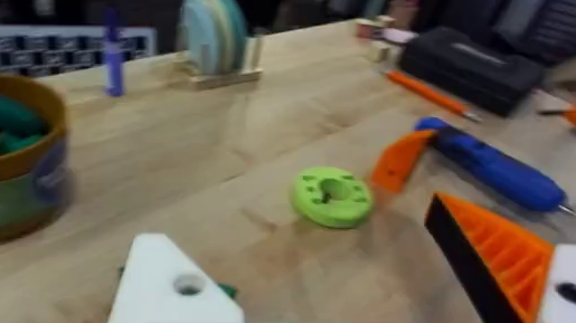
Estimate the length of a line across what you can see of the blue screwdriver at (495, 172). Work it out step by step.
True span ≈ 4.5 cm
Edge pixels: (488, 186), (505, 154)
Span in pixels = sqrt((505 - 488)^2 + (186 - 154)^2) = 36 px
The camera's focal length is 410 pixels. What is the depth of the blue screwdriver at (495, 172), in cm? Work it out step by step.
Distance = focal length * true span / span in pixels = 410 * 4.5 / 36 = 51.2 cm
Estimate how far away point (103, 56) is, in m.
1.550
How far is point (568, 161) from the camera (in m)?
0.632
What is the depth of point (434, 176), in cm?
54.7
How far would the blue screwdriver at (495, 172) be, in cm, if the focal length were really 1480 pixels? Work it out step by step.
Distance = focal length * true span / span in pixels = 1480 * 4.5 / 36 = 185.0 cm
